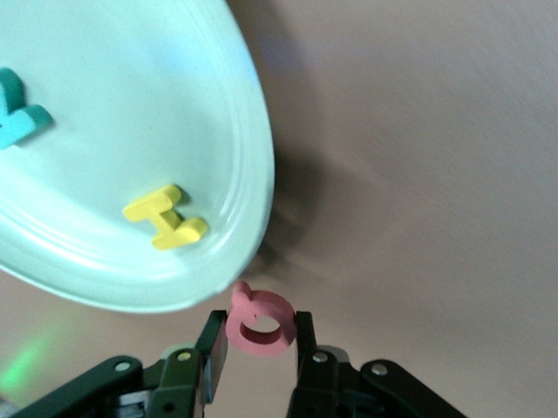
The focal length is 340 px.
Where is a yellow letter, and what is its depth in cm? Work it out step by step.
Location: (166, 218)
Endpoints: (145, 194), (185, 244)
Apparent size = √((185 − 145)² + (244 − 194)²) = 64 px
Physical size ≈ 3.1 cm
Distance from the camera = focal length × physical size / apparent size = 340 × 3.1 / 64 = 16.5 cm
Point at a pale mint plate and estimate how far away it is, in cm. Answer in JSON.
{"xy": [258, 174], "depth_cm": 14.3}
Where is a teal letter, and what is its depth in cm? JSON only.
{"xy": [17, 121], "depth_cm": 14.6}
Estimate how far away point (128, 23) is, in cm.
11.7
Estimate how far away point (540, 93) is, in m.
0.108
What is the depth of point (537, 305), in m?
0.160
